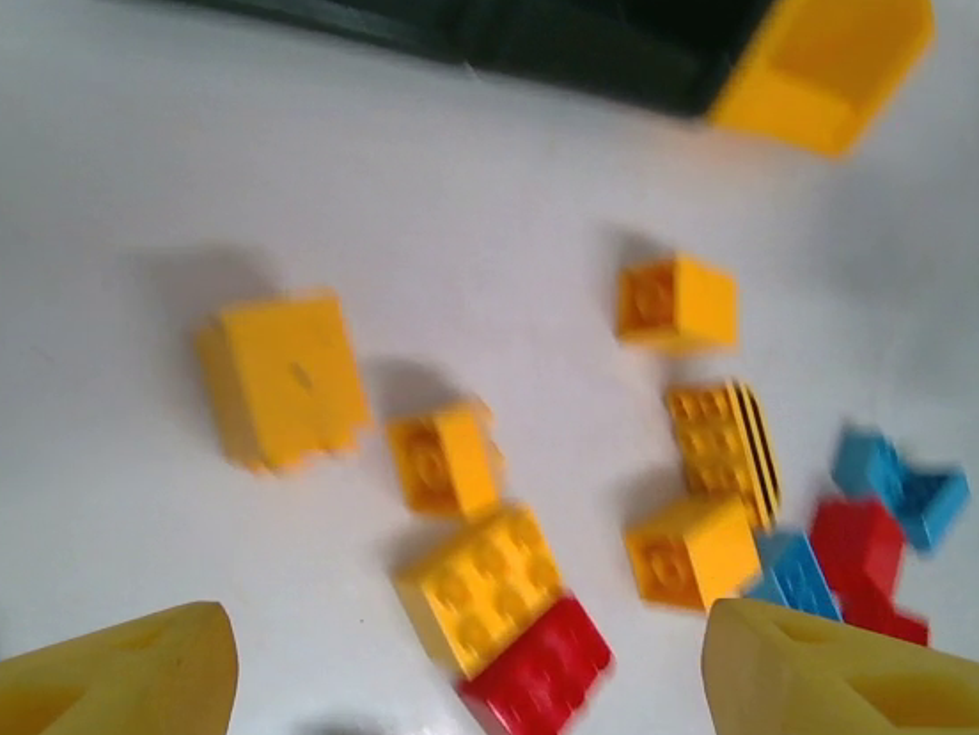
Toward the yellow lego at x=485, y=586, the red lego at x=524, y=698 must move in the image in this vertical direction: up.
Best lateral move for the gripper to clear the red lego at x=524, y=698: left.
